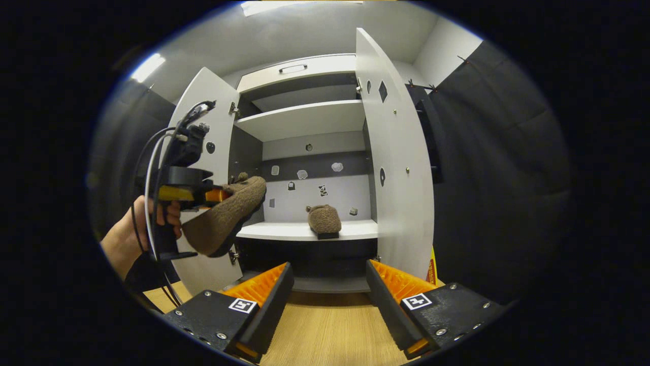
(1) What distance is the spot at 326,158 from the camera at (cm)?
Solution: about 73.9 centimetres
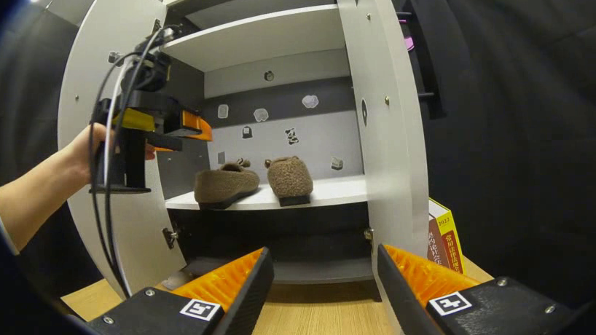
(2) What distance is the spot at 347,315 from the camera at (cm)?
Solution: about 44.0 centimetres
